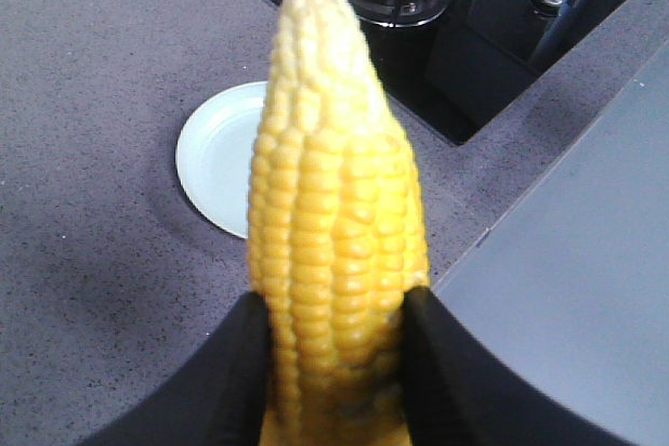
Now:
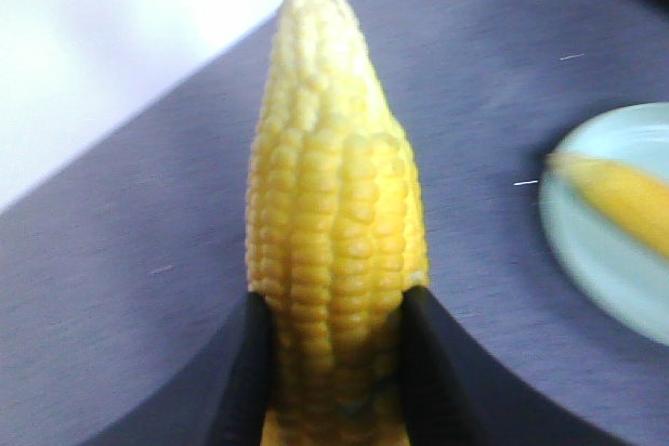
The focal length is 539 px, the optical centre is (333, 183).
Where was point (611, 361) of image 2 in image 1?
[185, 259]
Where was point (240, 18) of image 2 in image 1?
out of view
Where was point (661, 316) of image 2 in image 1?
[220, 220]
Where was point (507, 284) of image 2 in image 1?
[112, 209]
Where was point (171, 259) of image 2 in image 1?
out of view
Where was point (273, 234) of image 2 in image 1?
moved
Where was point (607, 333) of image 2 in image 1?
[186, 240]
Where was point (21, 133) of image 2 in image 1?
out of view
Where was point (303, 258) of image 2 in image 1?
moved
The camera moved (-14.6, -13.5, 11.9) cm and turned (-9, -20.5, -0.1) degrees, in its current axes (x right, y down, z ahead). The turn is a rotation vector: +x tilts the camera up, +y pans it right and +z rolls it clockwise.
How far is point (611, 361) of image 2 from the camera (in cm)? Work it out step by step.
Same point in image 1: (185, 259)
Lens distortion: small
With the camera's turn undone = (185, 259) rotated by (9, 20.5, 0.1) degrees = (382, 172)
Disparity in x = 382 − 611 = -229 px
Pixels from centre = 382 − 333 = 49 px
Depth = (focal length × move right − pixels from centre × move ahead) ÷ disparity = (539 × (-14.6) − 49 × 11.9) ÷ (-229) = (-7869.4 − 583.1) ÷ (-229) = -8452.5 ÷ (-229) = 36.9 cm
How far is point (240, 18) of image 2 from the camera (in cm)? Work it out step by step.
Same point in image 1: out of view, so can't triangulate
Depth by eye ≈ 52.6 cm
